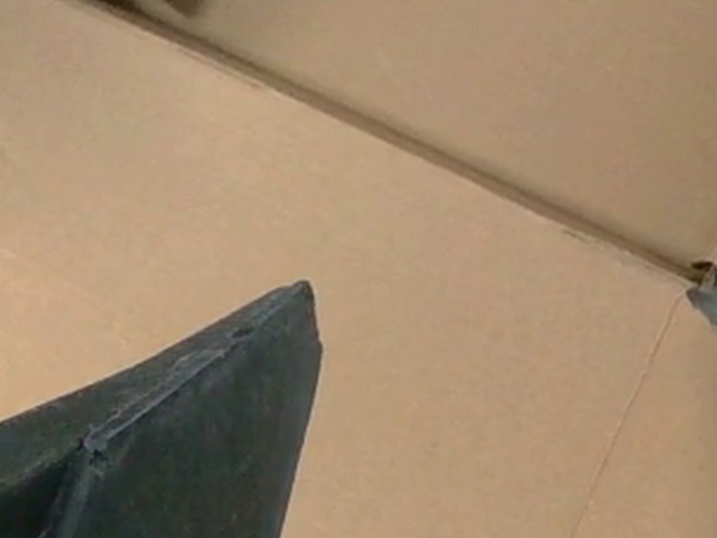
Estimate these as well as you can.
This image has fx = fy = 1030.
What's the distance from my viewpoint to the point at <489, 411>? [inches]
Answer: 11.2 in
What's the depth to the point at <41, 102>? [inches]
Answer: 13.2 in
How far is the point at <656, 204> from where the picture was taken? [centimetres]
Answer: 32.5 cm
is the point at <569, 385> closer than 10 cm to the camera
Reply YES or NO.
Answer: NO
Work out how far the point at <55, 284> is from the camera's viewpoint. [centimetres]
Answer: 33.2 cm
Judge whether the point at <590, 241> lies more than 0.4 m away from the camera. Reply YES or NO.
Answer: NO
